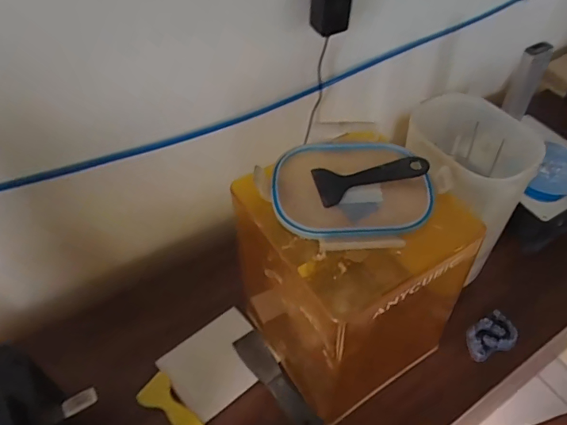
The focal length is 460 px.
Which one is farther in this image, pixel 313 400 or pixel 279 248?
pixel 313 400

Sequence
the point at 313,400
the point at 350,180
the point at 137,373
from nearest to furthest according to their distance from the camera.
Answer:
the point at 350,180 → the point at 313,400 → the point at 137,373

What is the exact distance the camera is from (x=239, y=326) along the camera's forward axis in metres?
0.704

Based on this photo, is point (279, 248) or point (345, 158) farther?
point (345, 158)

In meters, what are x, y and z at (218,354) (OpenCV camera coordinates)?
(-0.093, 0.208, 0.680)

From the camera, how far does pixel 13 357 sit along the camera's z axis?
55.6cm

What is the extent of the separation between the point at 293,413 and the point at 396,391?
151mm

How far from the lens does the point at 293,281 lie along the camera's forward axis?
0.464m

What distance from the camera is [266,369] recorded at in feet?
2.177

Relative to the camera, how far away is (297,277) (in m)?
0.452

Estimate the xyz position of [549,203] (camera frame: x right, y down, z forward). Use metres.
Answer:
(0.468, -0.016, 0.754)

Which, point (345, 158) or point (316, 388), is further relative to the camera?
point (316, 388)

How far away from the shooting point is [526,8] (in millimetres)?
992

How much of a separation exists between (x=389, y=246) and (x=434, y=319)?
0.984 ft

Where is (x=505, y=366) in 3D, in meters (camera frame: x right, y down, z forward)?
(0.342, 0.237, 0.661)

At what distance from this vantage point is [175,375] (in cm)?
66.1

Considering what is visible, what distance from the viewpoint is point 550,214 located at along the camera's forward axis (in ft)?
2.430

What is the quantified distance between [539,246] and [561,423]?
45.9 centimetres

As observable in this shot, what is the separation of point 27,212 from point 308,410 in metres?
0.467

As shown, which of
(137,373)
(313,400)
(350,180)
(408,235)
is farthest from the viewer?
(137,373)

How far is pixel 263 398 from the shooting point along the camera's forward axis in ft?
2.095

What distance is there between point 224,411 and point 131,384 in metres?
0.168

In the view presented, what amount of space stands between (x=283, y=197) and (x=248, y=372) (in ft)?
0.995
